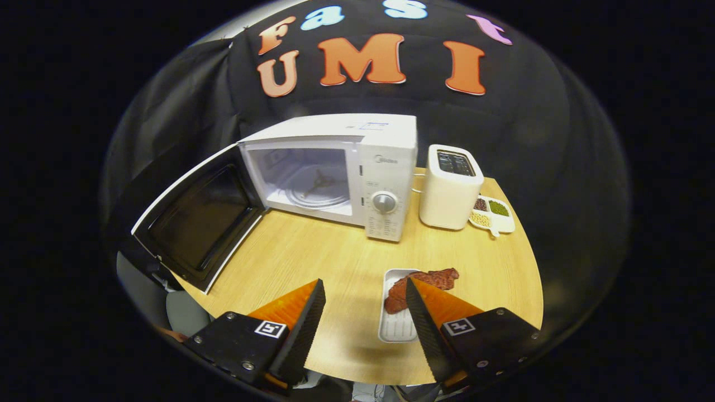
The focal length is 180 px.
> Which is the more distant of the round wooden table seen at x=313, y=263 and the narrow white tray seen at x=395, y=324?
The round wooden table
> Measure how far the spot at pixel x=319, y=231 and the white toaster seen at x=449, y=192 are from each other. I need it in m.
~0.310 m
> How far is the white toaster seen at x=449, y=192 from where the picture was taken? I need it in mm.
~336 mm
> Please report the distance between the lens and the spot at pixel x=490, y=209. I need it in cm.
~44.5 cm
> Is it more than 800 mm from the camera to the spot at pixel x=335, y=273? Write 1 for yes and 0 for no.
0
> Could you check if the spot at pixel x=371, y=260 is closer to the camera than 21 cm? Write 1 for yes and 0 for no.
0
